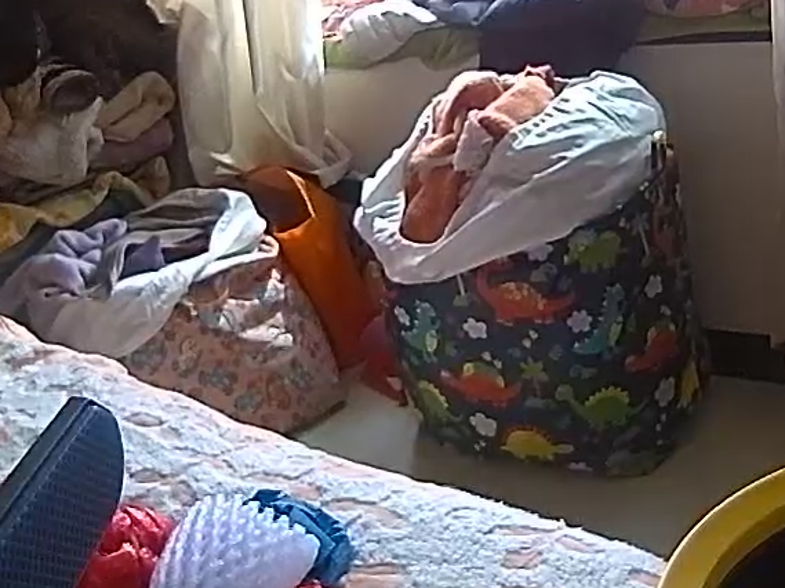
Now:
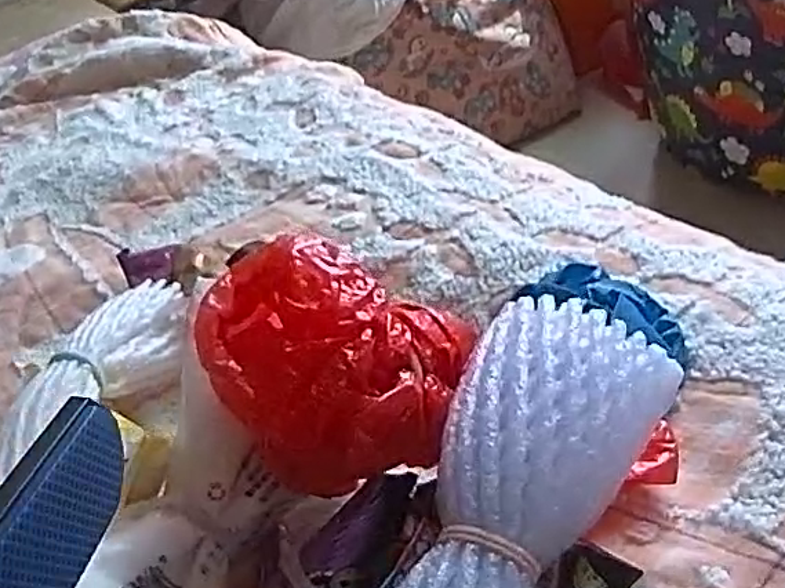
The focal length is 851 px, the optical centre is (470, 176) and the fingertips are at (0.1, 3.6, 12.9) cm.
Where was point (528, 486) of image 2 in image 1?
out of view
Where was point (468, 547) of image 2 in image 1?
out of view
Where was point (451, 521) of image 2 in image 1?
out of view
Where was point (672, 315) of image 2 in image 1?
[341, 524]
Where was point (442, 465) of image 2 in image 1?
out of view
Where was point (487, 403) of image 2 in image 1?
[175, 556]
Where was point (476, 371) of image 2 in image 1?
[172, 540]
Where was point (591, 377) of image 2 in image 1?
[245, 541]
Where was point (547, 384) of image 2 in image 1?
[214, 544]
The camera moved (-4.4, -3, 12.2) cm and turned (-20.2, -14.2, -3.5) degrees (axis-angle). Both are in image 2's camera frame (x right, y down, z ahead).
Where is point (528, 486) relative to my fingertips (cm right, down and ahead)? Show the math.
In image 1: out of view, so can't triangulate
Depth ≈ 19.8 cm
Right of the camera ≈ 1.4 cm
Down from the camera ≈ 7.6 cm
From the fingertips = (right, down, depth) - fingertips = (1.4, 7.6, 19.8) - (0.1, 3.6, 12.9) = (1.3, 4.0, 6.9) cm
Is that point where the fingertips would close? no
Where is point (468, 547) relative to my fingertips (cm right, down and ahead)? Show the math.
In image 1: out of view, so can't triangulate
Depth ≈ 18.7 cm
Right of the camera ≈ 0.0 cm
Down from the camera ≈ 8.8 cm
From the fingertips = (right, down, depth) - fingertips = (0.0, 8.8, 18.7) - (0.1, 3.6, 12.9) = (-0.1, 5.2, 5.8) cm
Is that point where the fingertips would close? no
